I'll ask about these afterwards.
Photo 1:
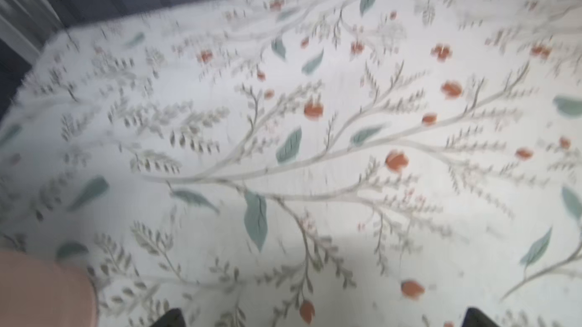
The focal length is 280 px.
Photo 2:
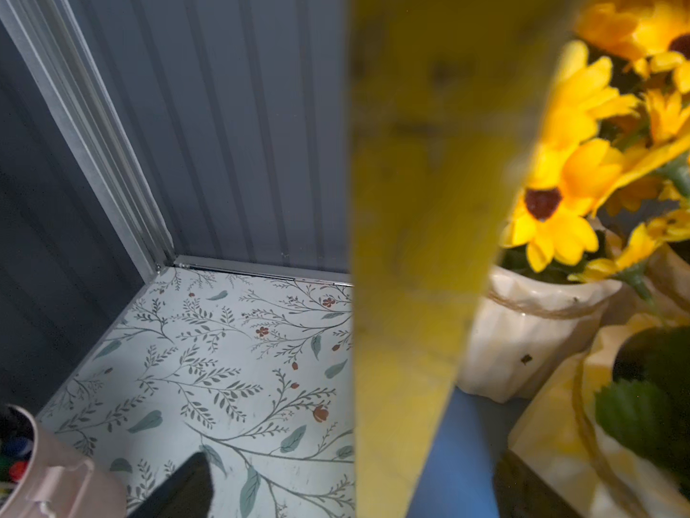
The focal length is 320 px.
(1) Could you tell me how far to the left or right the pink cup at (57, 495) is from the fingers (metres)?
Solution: left by 0.180
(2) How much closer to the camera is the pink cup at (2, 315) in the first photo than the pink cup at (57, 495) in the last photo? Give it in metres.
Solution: 0.081
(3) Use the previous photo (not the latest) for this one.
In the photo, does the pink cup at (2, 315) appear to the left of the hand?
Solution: yes
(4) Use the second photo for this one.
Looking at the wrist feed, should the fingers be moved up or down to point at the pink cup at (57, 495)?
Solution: down
